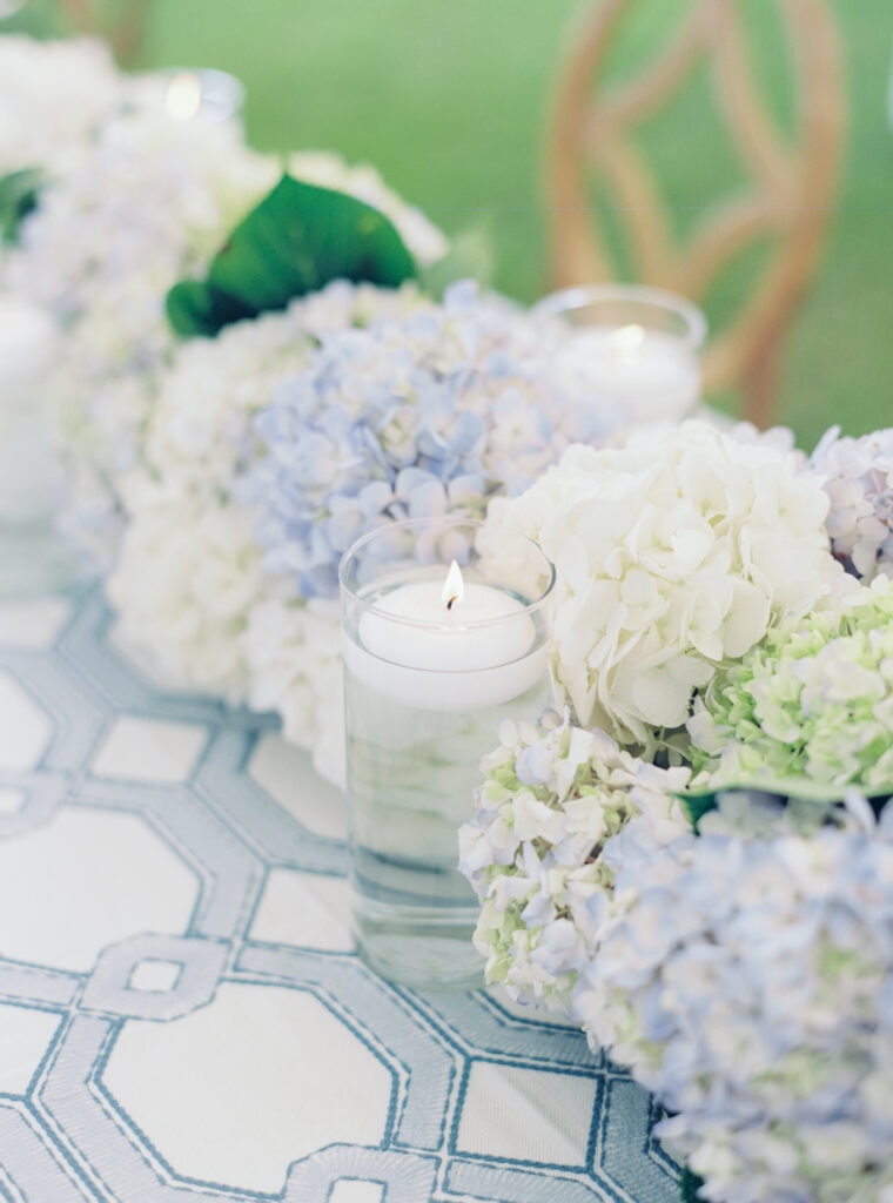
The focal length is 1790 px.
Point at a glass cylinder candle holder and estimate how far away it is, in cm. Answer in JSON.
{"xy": [431, 728], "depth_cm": 69.0}
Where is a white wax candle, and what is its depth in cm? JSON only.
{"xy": [448, 649], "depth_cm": 67.3}
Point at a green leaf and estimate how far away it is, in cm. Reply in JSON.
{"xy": [290, 256], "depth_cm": 88.8}
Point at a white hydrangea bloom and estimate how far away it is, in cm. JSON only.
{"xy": [212, 531], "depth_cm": 85.2}
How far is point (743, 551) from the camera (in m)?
0.669
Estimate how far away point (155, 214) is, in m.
0.967
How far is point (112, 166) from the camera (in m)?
0.988
